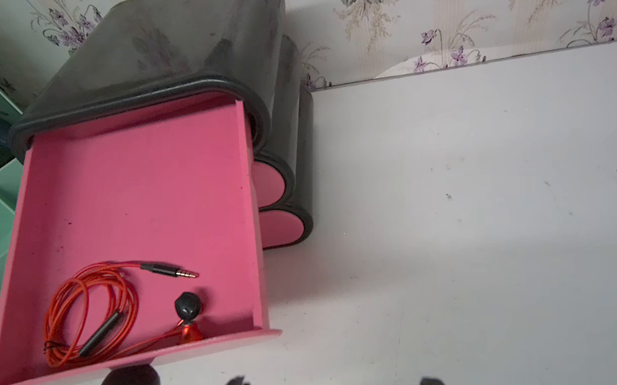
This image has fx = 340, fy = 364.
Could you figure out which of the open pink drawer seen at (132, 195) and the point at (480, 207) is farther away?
The point at (480, 207).
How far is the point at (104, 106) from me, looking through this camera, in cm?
24.7 cm.
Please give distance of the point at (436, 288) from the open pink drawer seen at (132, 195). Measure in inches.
10.1 in.
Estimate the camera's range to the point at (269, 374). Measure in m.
0.281 m.
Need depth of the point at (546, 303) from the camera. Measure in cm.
25.7 cm.
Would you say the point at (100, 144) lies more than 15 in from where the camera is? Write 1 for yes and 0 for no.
0
